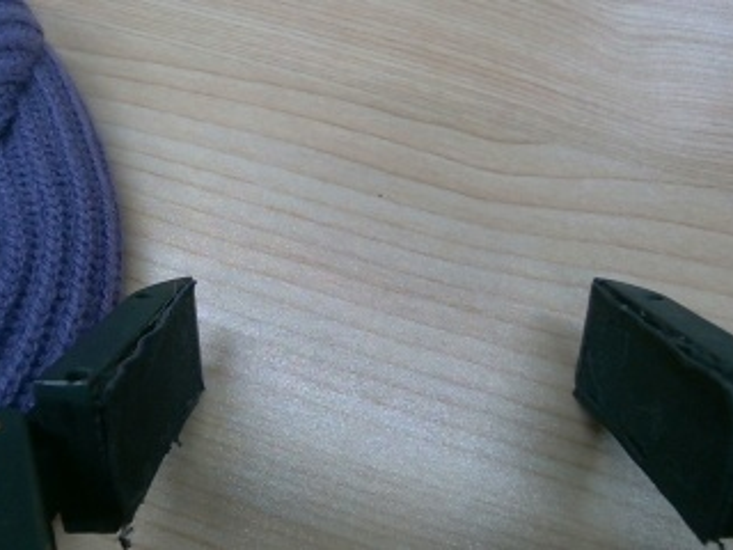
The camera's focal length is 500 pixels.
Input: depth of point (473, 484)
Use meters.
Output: 0.094 meters
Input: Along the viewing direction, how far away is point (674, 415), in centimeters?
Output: 6.9 centimeters
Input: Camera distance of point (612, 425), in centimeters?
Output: 8.5 centimeters
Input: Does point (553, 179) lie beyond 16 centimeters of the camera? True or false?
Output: false
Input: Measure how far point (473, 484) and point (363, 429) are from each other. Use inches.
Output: 0.9 inches
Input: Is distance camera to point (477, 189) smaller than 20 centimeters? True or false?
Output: true
